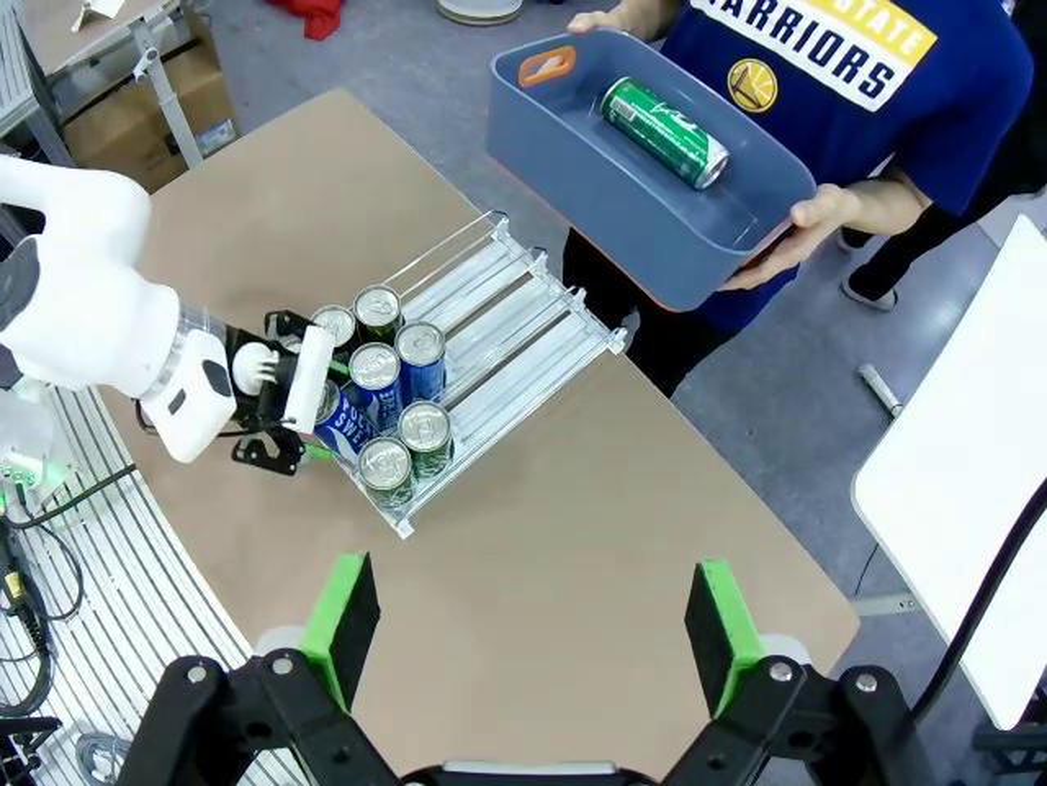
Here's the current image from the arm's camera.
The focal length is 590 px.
Q1. Which 3D move takes the green can at (630, 107) to the blue POCARI SWEAT can at (377, 392), stated as camera left/right, up/down and forward/back distances?
A1. left: 25.1 centimetres / down: 28.0 centimetres / forward: 5.3 centimetres

Q2. So the gripper opens to 4 centimetres. Is the blue POCARI SWEAT can at (377, 392) narrow enough for it? True or false?
A2. false

